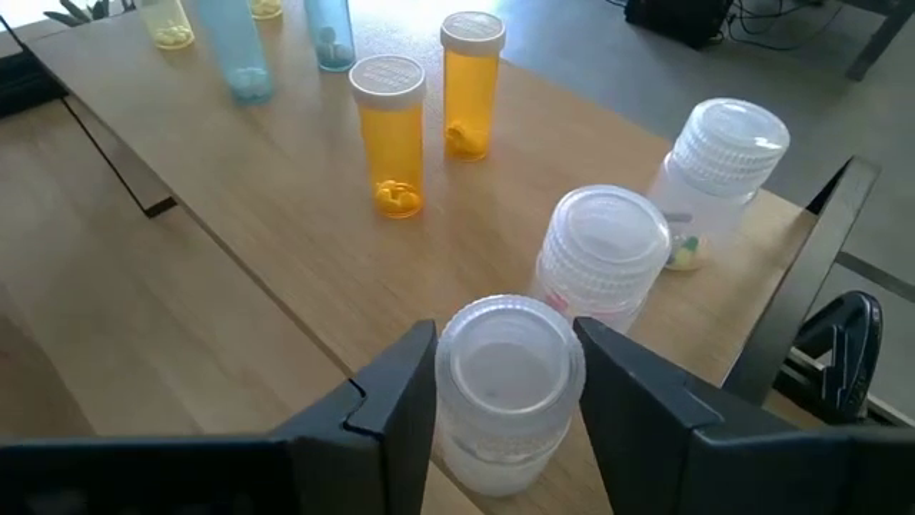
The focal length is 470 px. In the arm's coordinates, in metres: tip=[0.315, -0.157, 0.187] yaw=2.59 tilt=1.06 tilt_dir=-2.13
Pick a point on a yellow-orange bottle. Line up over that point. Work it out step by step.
Yellow-orange bottle: at (386, 76)
Where the gripper would land: (512, 336)
Offset right in the image ≈ -0.039 m
Offset up in the image ≈ 0.092 m
Image right, in the arm's axes = (cos(yaw), sin(yaw)) = (cos(2.59), sin(2.59)) = (-0.852, 0.524)
Image up, in the arm's axes = (-sin(yaw), cos(yaw)) = (-0.524, -0.852)
Move = offset right × image right + offset up × image up = -0.039 × (-0.852, 0.524) + 0.092 × (-0.524, -0.852) = (-0.015, -0.099) m
Goal = tip + move = (0.315, -0.157) + (-0.015, -0.099) = (0.300, -0.256) m
Length of the move = √((-0.015)² + (-0.099)²) = 0.100 m
Lined up already (within 0.02 m)? 0.100 ≥ 0.02, so no
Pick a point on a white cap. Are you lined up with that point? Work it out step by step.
White cap: at (472, 29)
Where the gripper would land: (512, 336)
Offset right in the image ≈ -0.010 m
Offset up in the image ≈ 0.130 m
Image right, in the arm's axes = (cos(yaw), sin(yaw)) = (cos(2.59), sin(2.59)) = (-0.852, 0.524)
Image up, in the arm's axes = (-sin(yaw), cos(yaw)) = (-0.524, -0.852)
Move = offset right × image right + offset up × image up = -0.010 × (-0.852, 0.524) + 0.130 × (-0.524, -0.852) = (-0.060, -0.116) m
Goal = tip + move = (0.315, -0.157) + (-0.060, -0.116) = (0.255, -0.273) m
Length of the move = √((-0.060)² + (-0.116)²) = 0.131 m
Lined up (within 0.02 m)? 0.131 ≥ 0.02, so no
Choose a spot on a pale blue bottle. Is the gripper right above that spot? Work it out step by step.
Pale blue bottle: at (233, 37)
Where the gripper would land: (512, 336)
Offset right in the image ≈ -0.124 m
Offset up in the image ≈ 0.165 m
Image right, in the arm's axes = (cos(yaw), sin(yaw)) = (cos(2.59), sin(2.59)) = (-0.852, 0.524)
Image up, in the arm's axes = (-sin(yaw), cos(yaw)) = (-0.524, -0.852)
Move = offset right × image right + offset up × image up = -0.124 × (-0.852, 0.524) + 0.165 × (-0.524, -0.852) = (0.019, -0.206) m
Goal = tip + move = (0.315, -0.157) + (0.019, -0.206) = (0.334, -0.363) m
Length of the move = √(0.019² + (-0.206)²) = 0.207 m
Lined up (within 0.02 m)? 0.207 ≥ 0.02, so no
